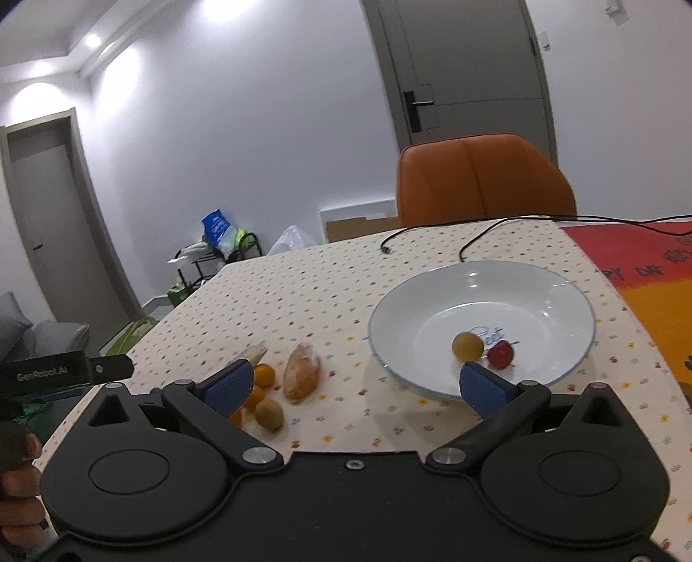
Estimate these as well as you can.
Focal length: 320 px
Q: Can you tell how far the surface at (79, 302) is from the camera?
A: 1.87 m.
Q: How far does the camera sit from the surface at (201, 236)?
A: 2.10 m.
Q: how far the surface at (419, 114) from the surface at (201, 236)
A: 1.64 m.
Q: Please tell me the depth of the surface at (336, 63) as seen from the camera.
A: 1.43 m.
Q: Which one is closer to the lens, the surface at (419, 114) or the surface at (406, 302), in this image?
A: The surface at (406, 302).
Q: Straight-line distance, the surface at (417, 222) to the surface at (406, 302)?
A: 0.34 m.
